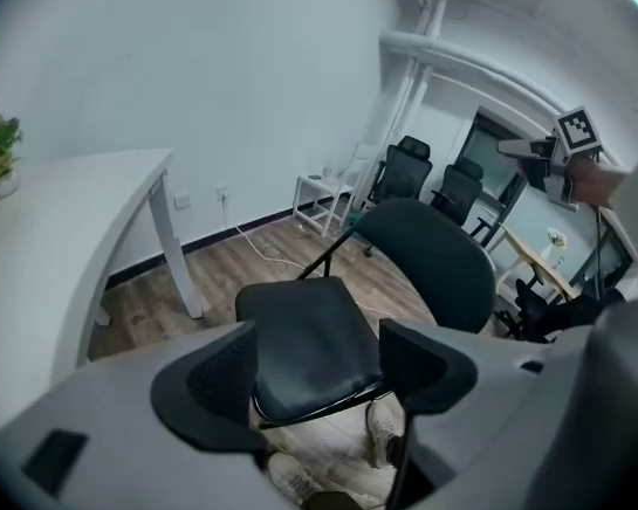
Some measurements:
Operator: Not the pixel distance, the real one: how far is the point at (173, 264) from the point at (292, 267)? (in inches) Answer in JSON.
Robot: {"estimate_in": 30.8}
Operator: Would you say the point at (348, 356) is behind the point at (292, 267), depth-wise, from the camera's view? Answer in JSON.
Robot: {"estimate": false}
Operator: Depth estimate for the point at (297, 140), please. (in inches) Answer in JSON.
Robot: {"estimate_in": 47.4}
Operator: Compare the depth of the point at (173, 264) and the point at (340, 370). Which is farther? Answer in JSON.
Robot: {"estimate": "point at (173, 264)"}
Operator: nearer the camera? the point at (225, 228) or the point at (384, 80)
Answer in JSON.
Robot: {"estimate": "point at (225, 228)"}
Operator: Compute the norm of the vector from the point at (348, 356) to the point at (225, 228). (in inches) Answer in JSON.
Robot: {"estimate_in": 44.9}
